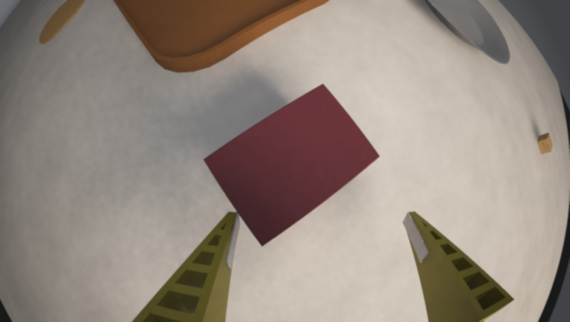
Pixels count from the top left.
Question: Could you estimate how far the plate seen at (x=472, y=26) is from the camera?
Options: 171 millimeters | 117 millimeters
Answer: 171 millimeters

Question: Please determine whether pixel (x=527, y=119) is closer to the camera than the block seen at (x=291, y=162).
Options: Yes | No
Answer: No

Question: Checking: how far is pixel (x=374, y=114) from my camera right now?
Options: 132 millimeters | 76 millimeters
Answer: 132 millimeters

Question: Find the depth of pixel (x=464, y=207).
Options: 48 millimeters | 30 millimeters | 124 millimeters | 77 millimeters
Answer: 124 millimeters

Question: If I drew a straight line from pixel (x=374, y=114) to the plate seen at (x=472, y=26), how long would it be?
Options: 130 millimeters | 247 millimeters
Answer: 247 millimeters

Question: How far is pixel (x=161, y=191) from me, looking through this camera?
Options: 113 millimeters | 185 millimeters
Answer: 113 millimeters

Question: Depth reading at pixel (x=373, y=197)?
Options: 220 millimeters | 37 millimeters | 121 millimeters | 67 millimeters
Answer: 121 millimeters

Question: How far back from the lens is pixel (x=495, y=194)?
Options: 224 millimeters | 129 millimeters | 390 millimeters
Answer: 129 millimeters

